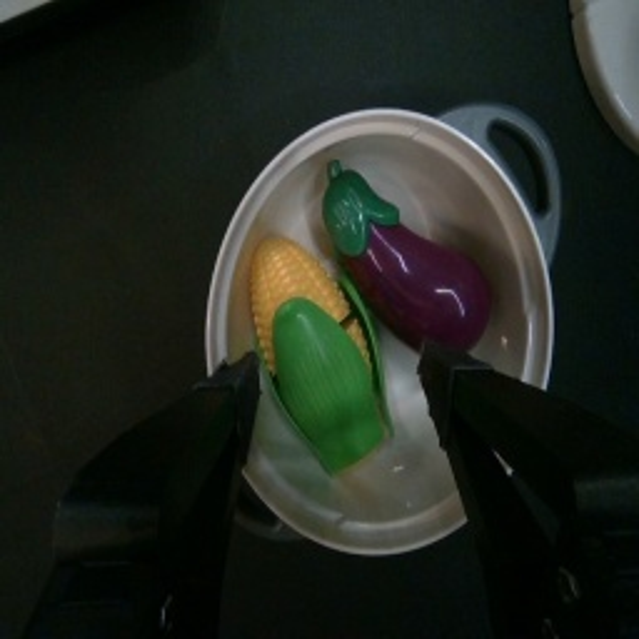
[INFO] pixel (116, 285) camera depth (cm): 18.1
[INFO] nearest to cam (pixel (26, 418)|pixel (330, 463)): pixel (330, 463)
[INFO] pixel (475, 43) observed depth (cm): 17.2
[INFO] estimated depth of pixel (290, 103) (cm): 17.4
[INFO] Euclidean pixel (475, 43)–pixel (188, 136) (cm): 13.1
